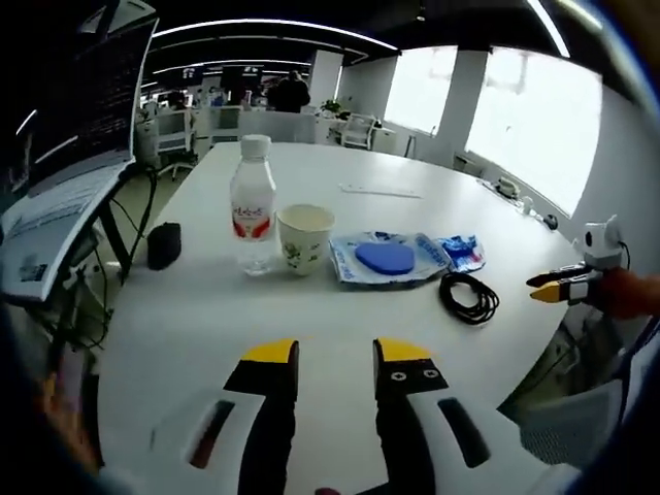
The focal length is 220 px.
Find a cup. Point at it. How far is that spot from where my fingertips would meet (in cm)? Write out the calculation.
Where the fingertips would meet: pixel (332, 329), depth ≈ 12.4 cm
Cup: pixel (305, 257), depth ≈ 26.8 cm
Forward = object depth − fingertip depth = 26.8 − 12.4 = 14.4 cm
Right of the fingertips ≈ -3.6 cm
Down from the fingertips ≈ -3.6 cm
Straight-line distance = √(forward² + right² + down²) = √(14.4² + (-3.6)² + (-3.6)²) = 15.3 cm
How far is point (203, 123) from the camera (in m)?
2.442
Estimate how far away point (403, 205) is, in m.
0.564
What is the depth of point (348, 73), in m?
5.027
